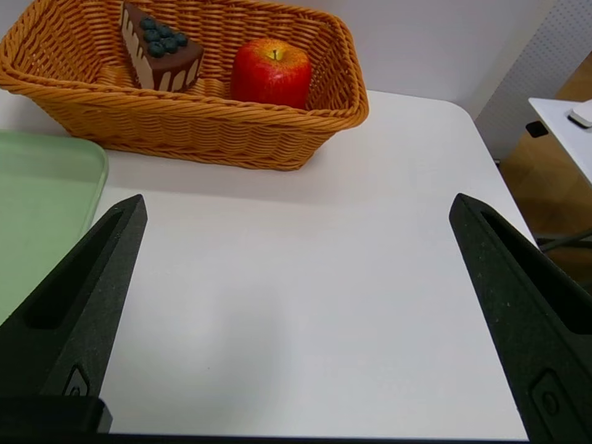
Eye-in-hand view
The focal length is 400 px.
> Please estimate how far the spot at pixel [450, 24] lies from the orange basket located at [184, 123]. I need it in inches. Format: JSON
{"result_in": 13}
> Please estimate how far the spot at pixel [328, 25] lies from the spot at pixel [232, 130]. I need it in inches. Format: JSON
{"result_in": 7}
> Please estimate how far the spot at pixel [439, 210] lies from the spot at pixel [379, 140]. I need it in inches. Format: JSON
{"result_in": 4}
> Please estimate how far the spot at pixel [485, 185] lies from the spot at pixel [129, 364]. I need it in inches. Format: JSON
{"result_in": 16}
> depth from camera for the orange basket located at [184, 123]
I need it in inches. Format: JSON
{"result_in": 13}
